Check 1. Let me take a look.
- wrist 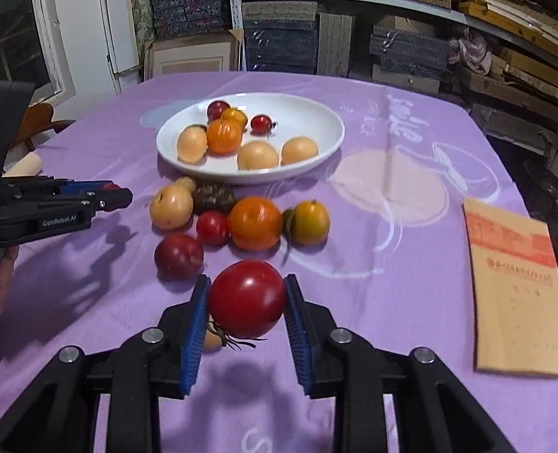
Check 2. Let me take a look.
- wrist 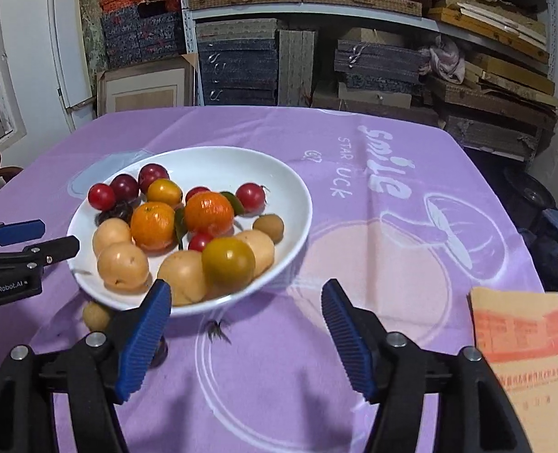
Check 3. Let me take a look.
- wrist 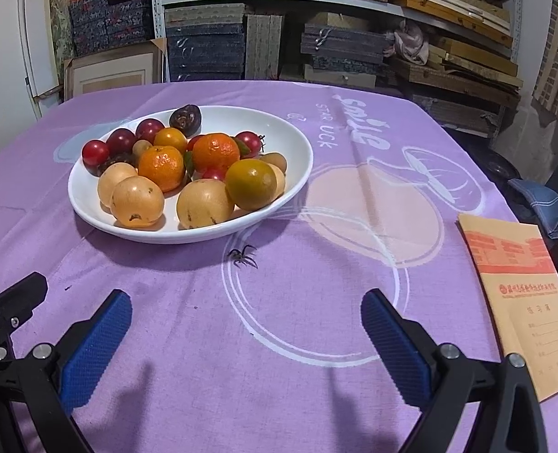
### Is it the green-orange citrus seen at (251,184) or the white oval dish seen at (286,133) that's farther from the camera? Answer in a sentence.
Comparing how far the green-orange citrus seen at (251,184) and the white oval dish seen at (286,133) are from the camera, the farther is the white oval dish.

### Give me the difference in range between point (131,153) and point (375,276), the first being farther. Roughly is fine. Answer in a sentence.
Behind point (375,276), at a greater camera distance, sits point (131,153), by 67mm.

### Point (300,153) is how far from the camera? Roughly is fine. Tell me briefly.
The z-distance from the camera to point (300,153) is 281mm.

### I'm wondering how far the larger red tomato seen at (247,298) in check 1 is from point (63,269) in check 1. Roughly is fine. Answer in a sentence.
Going straight from point (63,269) in check 1 to the larger red tomato seen at (247,298) in check 1 covers 240mm.

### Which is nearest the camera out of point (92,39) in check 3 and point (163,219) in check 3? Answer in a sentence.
Depth-wise, of point (92,39) in check 3 and point (163,219) in check 3, the nearer is point (163,219) in check 3.

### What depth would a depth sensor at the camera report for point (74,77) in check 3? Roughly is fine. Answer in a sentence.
The camera sees point (74,77) in check 3 at a depth of 1046mm.

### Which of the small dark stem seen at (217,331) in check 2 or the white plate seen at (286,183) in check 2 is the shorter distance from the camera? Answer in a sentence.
Out of the small dark stem seen at (217,331) in check 2 and the white plate seen at (286,183) in check 2, closest to the camera is the small dark stem.

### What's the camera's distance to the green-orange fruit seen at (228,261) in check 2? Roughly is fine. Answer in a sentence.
The green-orange fruit seen at (228,261) in check 2 is at a depth of 180mm.

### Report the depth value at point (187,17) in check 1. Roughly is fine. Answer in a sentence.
The z-distance from the camera to point (187,17) in check 1 is 1250mm.

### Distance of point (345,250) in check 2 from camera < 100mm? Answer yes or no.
No.

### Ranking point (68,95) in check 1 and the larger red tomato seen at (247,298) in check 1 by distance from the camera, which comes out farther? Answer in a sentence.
Of the two, point (68,95) in check 1 and the larger red tomato seen at (247,298) in check 1, the farther is point (68,95) in check 1.

